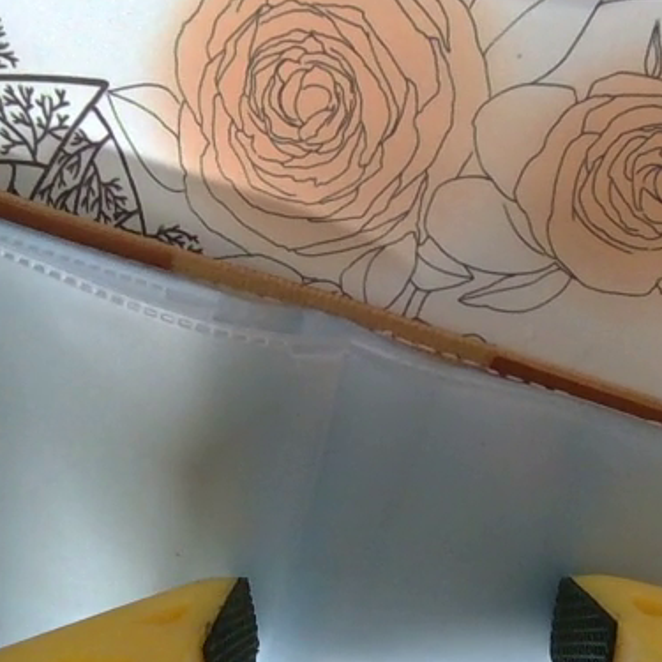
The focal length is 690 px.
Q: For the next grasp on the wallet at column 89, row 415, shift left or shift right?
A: left
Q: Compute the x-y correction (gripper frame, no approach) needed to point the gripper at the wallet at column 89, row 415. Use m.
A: left: 0.043 / up: 0.024
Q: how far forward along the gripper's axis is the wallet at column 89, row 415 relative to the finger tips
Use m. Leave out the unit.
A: 0.010
